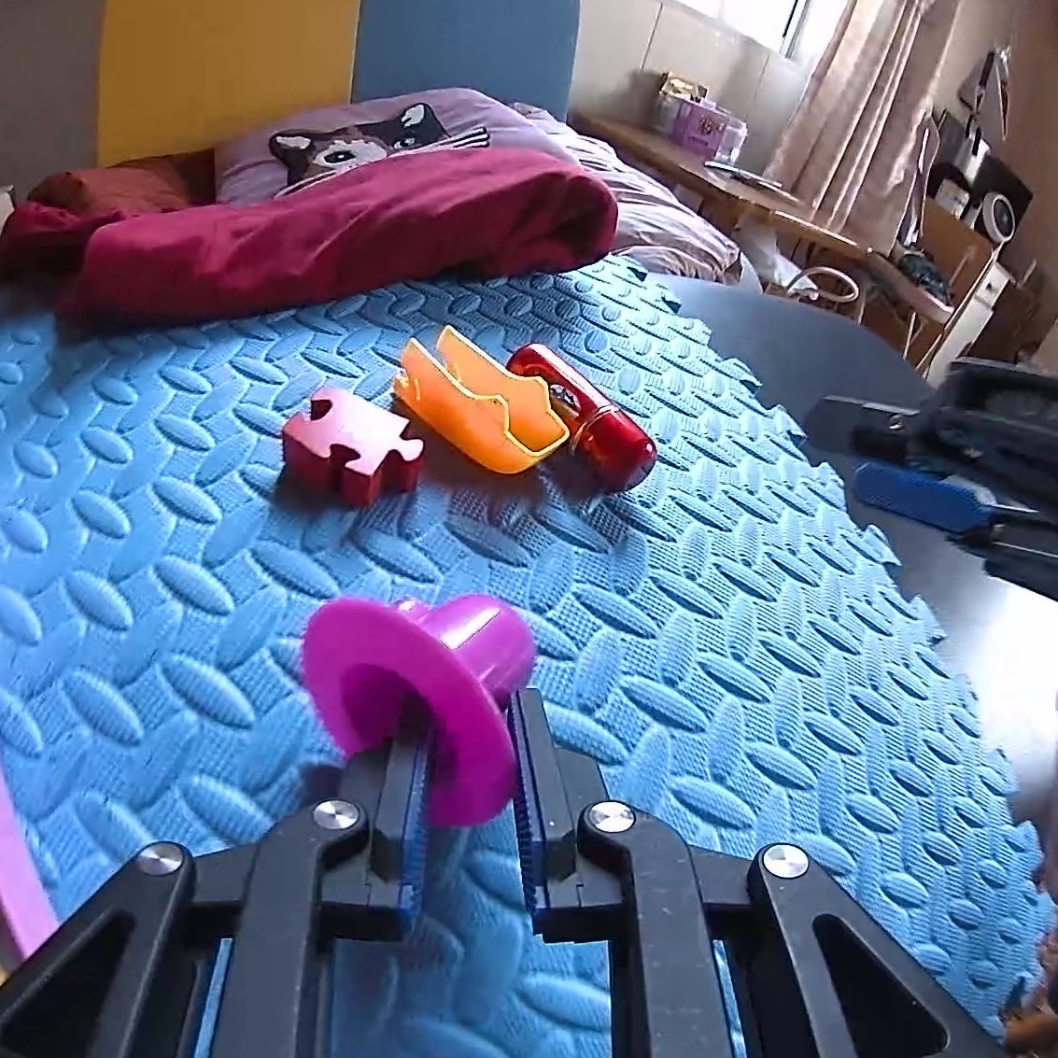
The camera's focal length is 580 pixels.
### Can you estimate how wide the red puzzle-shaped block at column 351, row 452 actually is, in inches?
That'd be about 1.9 inches.

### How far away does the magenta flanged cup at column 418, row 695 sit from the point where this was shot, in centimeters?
The depth is 10.2 centimeters.

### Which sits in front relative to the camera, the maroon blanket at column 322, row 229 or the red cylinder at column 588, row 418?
Should be the red cylinder.

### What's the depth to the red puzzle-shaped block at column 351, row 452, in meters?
Estimated at 0.182 meters.

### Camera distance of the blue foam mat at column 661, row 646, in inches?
Roughly 7.0 inches from the viewpoint.

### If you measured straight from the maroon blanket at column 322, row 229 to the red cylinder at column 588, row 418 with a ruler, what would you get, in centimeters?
About 16.9 centimeters apart.

